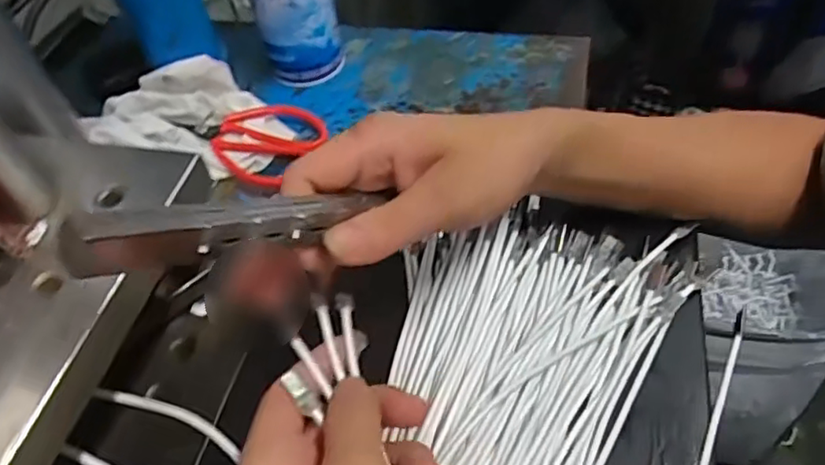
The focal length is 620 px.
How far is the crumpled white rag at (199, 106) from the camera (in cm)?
47.3
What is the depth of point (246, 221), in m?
0.243
